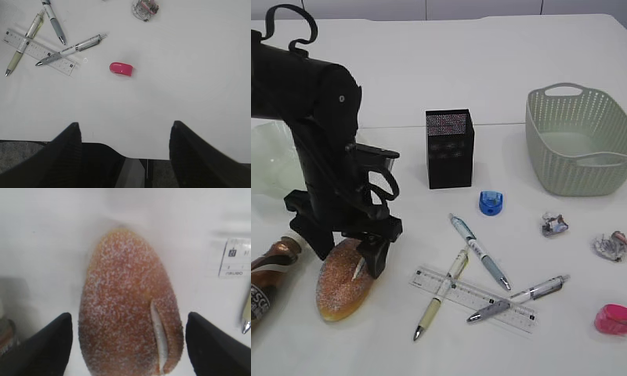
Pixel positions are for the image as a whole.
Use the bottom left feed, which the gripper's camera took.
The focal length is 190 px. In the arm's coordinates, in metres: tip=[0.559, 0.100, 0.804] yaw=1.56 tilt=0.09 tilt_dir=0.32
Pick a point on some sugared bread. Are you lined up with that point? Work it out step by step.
Sugared bread: at (126, 305)
Spot straight below the gripper: (129, 326)
Gap right in the image: about -0.002 m
Gap up in the image: about 0.026 m
Image right, in the arm's axes = (cos(yaw), sin(yaw)) = (cos(1.56), sin(1.56)) = (0.011, 1.000)
Image up, in the arm's axes = (-sin(yaw), cos(yaw)) = (-1.000, 0.011)
Move = gap right * image right + gap up * image up = -0.002 * (0.011, 1.000) + 0.026 * (-1.000, 0.011) = (-0.026, -0.002) m
Goal = tip + move = (0.559, 0.100) + (-0.026, -0.002) = (0.533, 0.098) m
Length of the move = sqrt((-0.026)^2 + (-0.002)^2) = 0.026 m
Lined up (within 0.02 m)? 0.026 >= 0.02, so no
